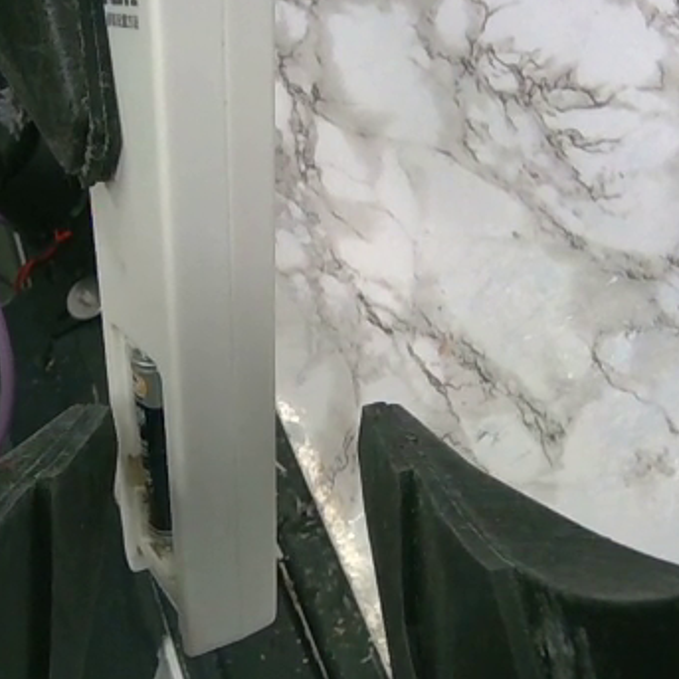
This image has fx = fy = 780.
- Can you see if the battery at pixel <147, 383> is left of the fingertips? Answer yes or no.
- Yes
